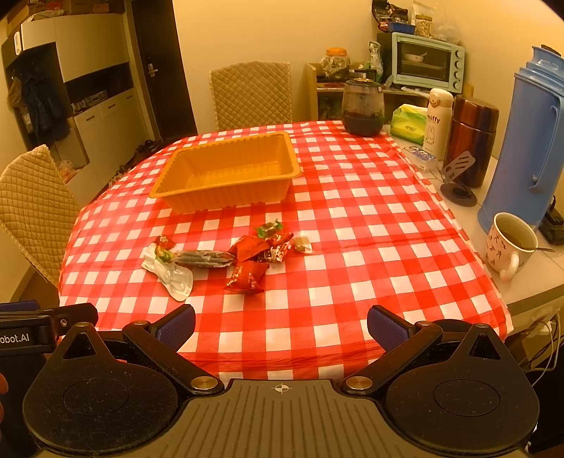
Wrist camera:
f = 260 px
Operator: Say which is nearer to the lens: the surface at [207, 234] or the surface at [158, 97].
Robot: the surface at [207, 234]
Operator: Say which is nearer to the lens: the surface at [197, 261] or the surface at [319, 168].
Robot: the surface at [197, 261]
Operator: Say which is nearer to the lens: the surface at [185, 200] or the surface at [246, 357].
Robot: the surface at [246, 357]
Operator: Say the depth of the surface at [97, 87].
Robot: roughly 1.966 m
